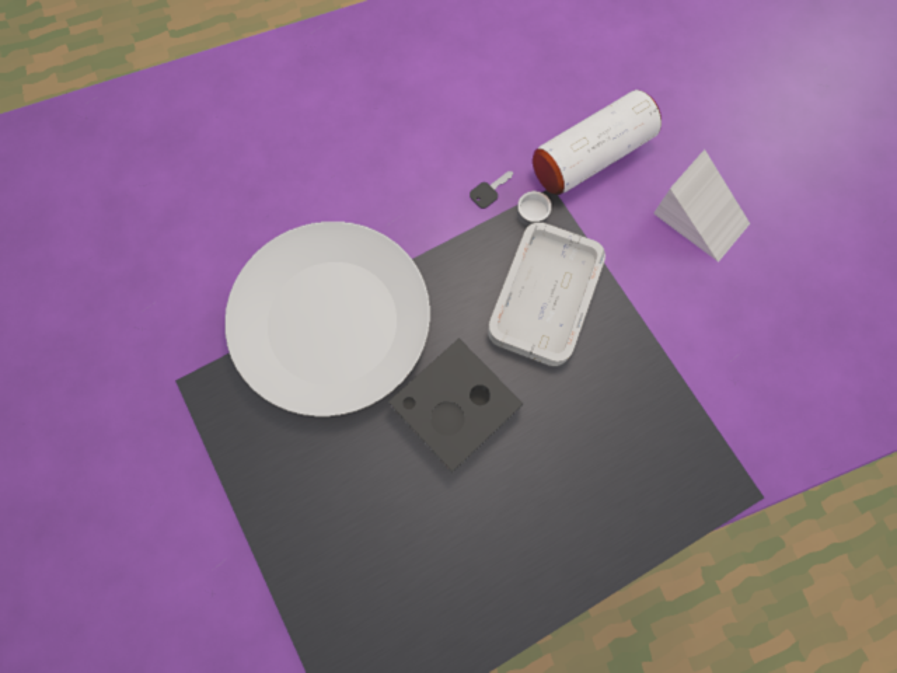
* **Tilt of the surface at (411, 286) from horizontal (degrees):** 37°
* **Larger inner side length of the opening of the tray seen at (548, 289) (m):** 0.118m
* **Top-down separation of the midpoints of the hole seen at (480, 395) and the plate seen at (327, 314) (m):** 0.165m
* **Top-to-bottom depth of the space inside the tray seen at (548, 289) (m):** 0.013m
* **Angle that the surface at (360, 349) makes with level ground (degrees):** 0°
